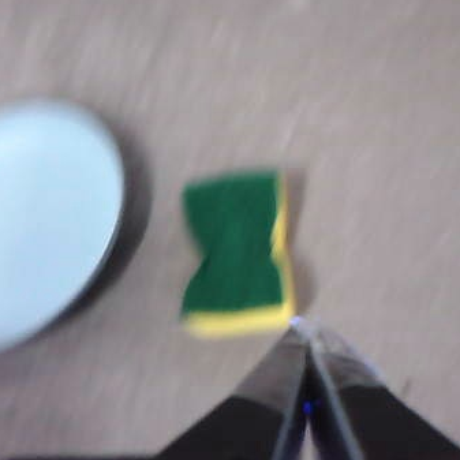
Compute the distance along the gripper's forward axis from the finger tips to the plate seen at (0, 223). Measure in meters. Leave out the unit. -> 0.323
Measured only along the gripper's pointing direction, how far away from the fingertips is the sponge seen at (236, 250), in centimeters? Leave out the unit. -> 23.0
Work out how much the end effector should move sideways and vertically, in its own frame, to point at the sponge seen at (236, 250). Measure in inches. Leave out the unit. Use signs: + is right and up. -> (-1.7, -3.2)
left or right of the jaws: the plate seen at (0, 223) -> left
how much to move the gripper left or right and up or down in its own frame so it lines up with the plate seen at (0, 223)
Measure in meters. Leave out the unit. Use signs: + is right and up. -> (-0.234, -0.099)
